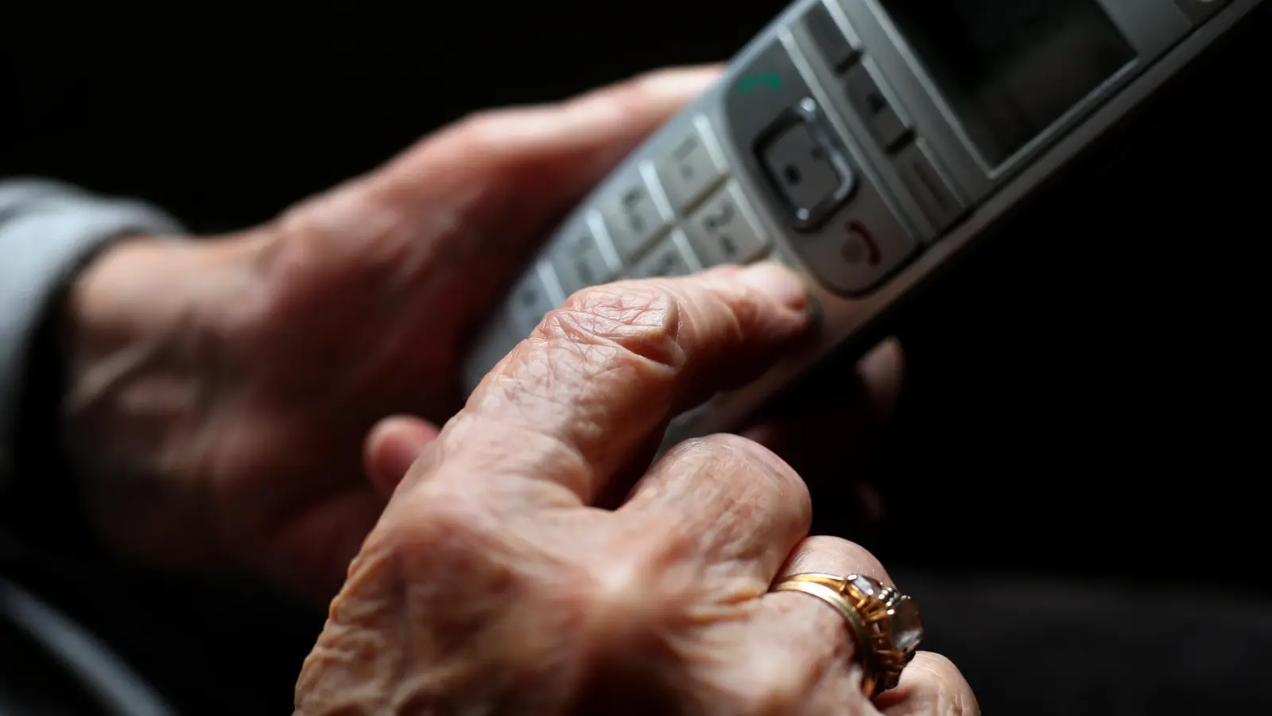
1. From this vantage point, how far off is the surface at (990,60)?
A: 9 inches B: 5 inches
A
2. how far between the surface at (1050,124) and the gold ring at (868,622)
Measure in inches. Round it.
4 inches
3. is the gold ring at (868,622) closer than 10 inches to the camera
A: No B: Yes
B
